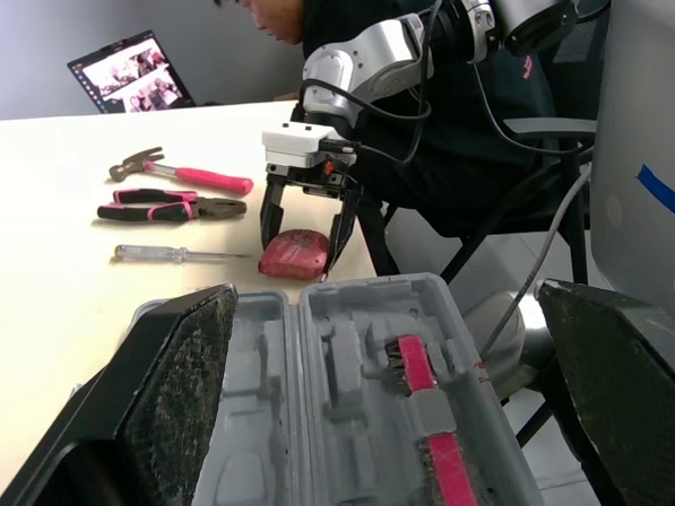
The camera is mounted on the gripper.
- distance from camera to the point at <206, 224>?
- 46.1 cm
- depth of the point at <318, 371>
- 29.8 cm
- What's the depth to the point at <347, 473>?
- 25.4 cm
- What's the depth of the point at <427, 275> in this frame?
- 35.9 cm
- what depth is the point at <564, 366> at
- 9.2 cm
